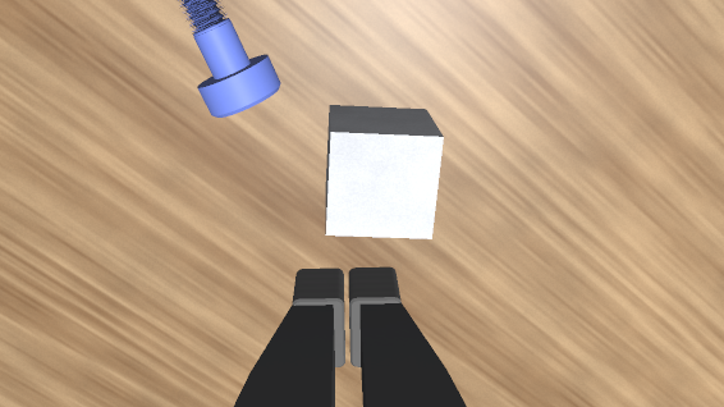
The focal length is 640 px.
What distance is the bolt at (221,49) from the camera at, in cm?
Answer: 23.7 centimeters
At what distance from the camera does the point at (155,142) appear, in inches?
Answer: 10.7 inches
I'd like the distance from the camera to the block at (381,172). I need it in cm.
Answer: 23.9 centimeters
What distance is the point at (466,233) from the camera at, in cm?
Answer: 29.7 centimeters
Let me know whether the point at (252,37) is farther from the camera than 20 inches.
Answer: no
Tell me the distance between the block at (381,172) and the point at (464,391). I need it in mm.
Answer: 150 millimeters
